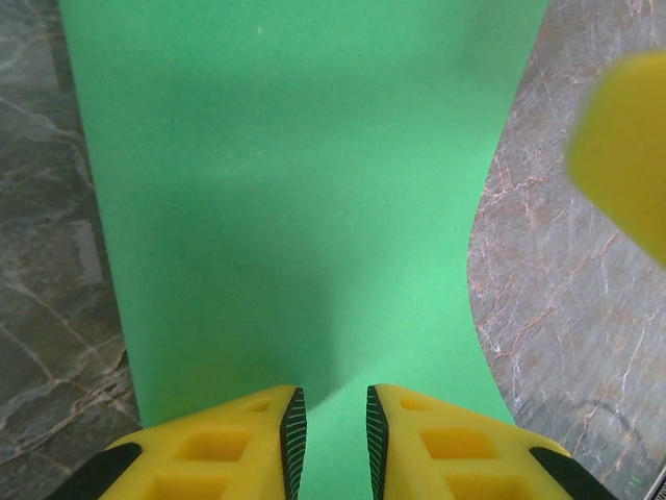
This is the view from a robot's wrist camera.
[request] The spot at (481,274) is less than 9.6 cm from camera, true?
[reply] No.
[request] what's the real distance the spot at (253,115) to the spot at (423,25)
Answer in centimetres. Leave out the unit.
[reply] 4.9
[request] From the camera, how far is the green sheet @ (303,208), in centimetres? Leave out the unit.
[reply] 8.4
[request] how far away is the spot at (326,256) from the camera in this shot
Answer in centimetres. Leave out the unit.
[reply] 9.0
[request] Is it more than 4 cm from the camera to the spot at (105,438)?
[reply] Yes.
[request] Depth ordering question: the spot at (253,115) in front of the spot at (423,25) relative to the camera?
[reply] Yes.
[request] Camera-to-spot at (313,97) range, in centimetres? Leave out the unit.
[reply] 8.0
